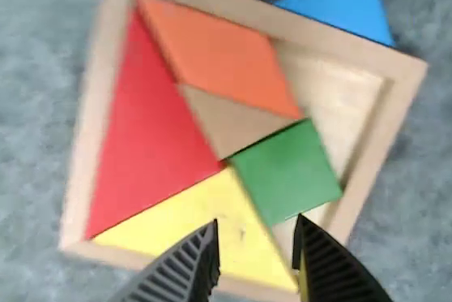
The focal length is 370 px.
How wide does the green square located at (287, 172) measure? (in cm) I'd estimate 3.4cm.
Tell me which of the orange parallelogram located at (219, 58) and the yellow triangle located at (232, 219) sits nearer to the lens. The orange parallelogram is nearer the lens.
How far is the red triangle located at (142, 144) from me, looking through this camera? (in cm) It's 14.1cm away.
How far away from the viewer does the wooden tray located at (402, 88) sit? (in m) The camera is 0.128m from the wooden tray located at (402, 88).
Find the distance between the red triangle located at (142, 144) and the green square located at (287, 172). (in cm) Close to 5.7cm.
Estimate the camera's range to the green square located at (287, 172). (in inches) Its depth is about 5.7in.
